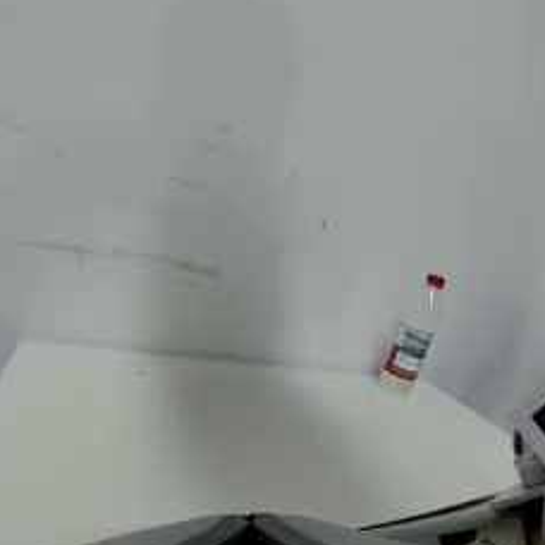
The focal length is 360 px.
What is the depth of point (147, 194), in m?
0.483
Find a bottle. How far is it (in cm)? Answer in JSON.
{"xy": [414, 340], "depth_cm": 60.8}
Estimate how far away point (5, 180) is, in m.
0.409
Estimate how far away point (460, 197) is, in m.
0.685
